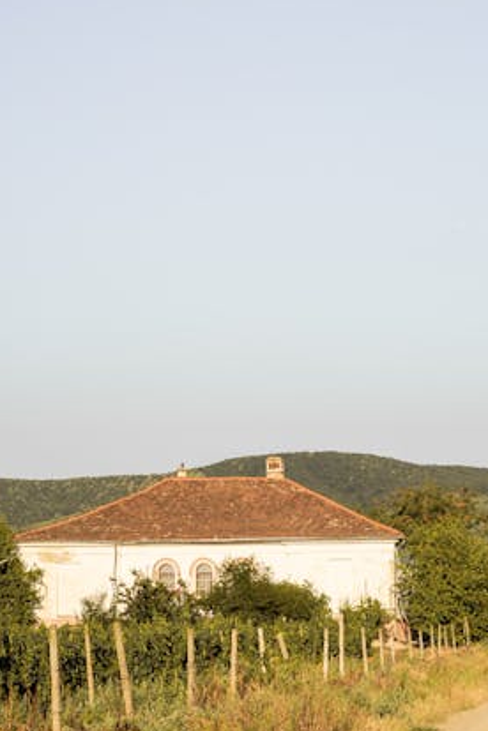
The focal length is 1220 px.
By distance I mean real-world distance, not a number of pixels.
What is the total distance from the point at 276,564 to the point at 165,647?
96.4 ft

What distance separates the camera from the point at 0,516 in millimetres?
59922

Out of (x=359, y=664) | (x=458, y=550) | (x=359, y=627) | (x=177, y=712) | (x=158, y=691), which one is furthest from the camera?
(x=458, y=550)

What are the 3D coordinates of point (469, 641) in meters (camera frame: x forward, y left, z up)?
(50.44, -9.30, -11.41)

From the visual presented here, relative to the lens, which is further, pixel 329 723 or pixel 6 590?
pixel 6 590

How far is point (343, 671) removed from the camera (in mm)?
27726

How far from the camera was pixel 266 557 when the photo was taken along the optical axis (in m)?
57.0

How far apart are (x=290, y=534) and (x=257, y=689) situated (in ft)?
121

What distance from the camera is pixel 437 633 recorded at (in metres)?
50.2

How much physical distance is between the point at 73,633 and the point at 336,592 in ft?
98.7

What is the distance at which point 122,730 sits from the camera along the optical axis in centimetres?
1546

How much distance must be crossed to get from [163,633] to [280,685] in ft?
24.1

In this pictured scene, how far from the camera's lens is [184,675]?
1055 inches

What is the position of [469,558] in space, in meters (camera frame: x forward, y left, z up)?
(50.39, -9.32, -8.01)

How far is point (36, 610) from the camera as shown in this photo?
185ft

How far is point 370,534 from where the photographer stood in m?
57.1

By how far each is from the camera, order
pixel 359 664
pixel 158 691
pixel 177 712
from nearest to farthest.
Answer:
pixel 177 712 < pixel 158 691 < pixel 359 664

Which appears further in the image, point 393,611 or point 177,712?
point 393,611

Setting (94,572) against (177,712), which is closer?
(177,712)

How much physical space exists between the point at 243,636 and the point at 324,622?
26.0 feet

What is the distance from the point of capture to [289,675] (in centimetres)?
2357

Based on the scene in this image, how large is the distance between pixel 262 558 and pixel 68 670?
31357 mm

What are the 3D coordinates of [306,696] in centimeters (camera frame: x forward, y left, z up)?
(1883, -97, -507)
